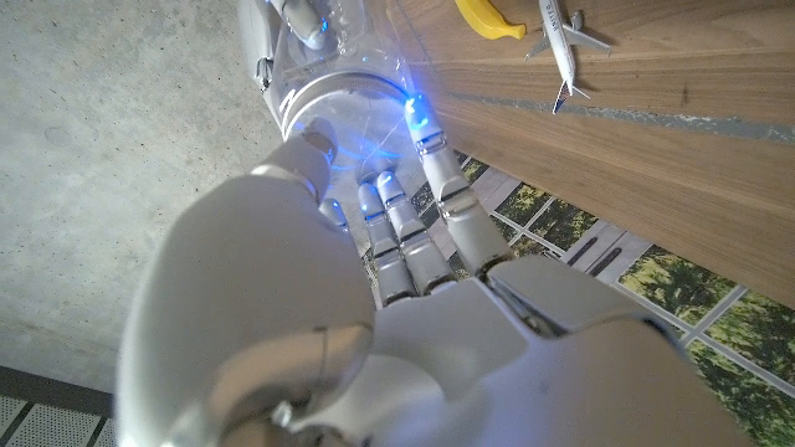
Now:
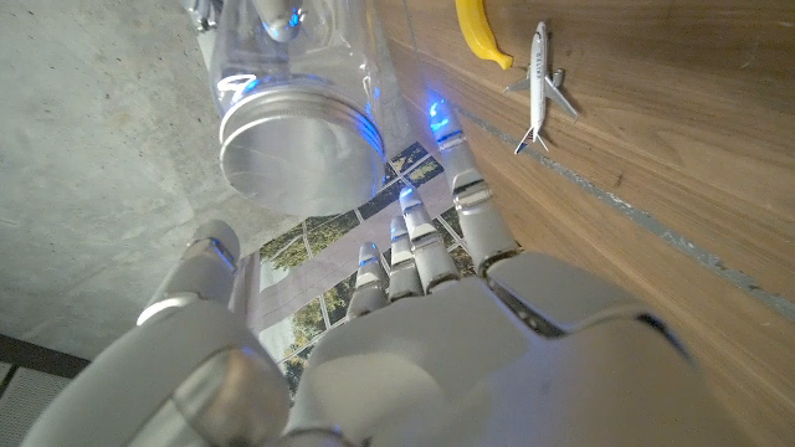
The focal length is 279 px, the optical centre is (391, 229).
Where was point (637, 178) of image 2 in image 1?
[707, 83]
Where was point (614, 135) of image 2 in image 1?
[660, 50]
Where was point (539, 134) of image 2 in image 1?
[575, 86]
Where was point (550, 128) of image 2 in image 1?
[586, 75]
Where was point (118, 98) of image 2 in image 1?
[204, 190]
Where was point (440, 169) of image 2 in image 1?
[484, 167]
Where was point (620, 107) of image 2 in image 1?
[657, 17]
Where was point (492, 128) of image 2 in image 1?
[524, 103]
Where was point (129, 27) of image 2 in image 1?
[204, 133]
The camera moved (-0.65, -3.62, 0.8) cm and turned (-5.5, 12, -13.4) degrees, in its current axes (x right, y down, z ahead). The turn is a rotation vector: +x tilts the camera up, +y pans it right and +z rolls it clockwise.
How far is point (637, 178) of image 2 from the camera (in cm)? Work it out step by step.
Same point in image 1: (707, 83)
Lens distortion: small, but non-square pixels can throw off triangulation
Depth by eye ≈ 29.9 cm
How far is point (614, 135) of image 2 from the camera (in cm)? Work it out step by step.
Same point in image 1: (660, 50)
Lens distortion: small, but non-square pixels can throw off triangulation
Depth by eye ≈ 30.2 cm
